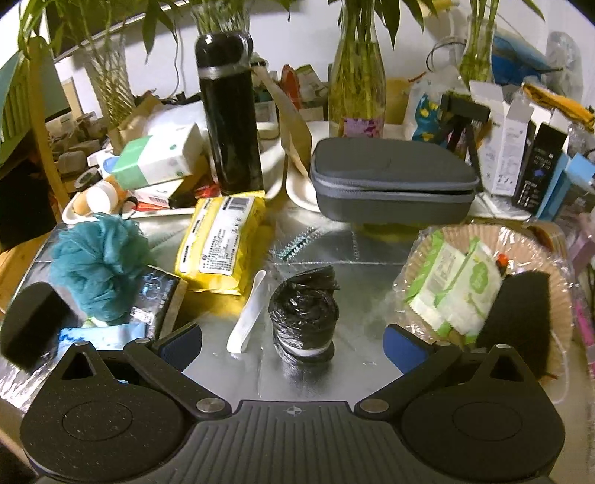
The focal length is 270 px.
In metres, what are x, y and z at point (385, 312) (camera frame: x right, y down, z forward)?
(0.095, 0.054, 0.272)

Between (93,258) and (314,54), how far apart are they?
34.43 inches

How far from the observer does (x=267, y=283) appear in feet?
0.98

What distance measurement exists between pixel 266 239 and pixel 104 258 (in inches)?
7.56

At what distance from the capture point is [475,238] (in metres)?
0.27

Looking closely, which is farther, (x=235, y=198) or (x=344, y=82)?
(x=344, y=82)

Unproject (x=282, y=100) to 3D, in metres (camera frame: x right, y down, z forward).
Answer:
(-0.015, -0.221, 0.346)

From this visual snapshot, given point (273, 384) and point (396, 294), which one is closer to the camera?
point (273, 384)

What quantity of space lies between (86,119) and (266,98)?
0.76 metres

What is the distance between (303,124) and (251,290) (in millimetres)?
251

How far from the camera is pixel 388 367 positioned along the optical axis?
235mm

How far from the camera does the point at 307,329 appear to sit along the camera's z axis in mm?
182

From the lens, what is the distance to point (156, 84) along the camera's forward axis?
824mm

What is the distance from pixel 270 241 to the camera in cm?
34.2

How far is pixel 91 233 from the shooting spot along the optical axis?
0.780 feet

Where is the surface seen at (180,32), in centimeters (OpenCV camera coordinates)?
(-40.3, -81.0, 69.3)

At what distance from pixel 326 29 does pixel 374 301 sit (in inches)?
34.12

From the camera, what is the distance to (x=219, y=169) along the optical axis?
36.0cm

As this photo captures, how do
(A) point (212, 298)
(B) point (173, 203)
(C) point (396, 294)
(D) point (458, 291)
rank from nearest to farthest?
(D) point (458, 291) < (C) point (396, 294) < (A) point (212, 298) < (B) point (173, 203)

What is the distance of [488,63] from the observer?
325 millimetres

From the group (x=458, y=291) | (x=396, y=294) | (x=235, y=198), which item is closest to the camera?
(x=458, y=291)

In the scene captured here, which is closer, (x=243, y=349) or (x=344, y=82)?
(x=243, y=349)

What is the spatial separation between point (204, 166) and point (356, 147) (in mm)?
233
